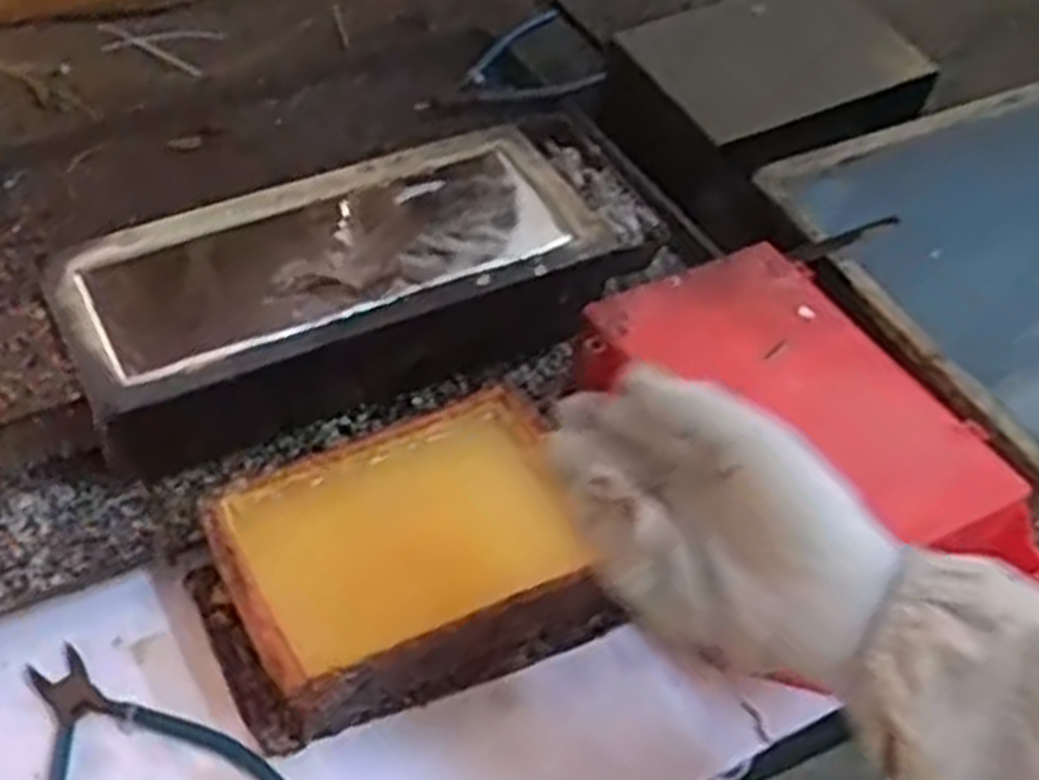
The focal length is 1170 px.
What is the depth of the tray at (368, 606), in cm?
63.6
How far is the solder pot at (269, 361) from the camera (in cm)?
75.8
